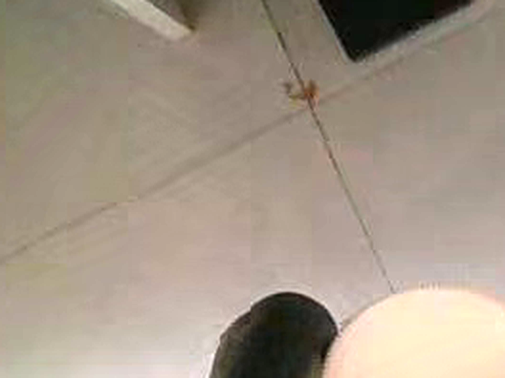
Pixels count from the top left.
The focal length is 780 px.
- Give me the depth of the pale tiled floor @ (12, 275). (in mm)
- around 730 millimeters
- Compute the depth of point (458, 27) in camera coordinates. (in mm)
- around 623 millimeters
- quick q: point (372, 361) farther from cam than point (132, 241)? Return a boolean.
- false
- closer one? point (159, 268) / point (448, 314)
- point (448, 314)
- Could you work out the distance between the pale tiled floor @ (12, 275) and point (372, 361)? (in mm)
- around 685 millimeters
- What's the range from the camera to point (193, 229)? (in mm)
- around 681 millimeters
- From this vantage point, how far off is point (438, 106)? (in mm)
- around 629 millimeters
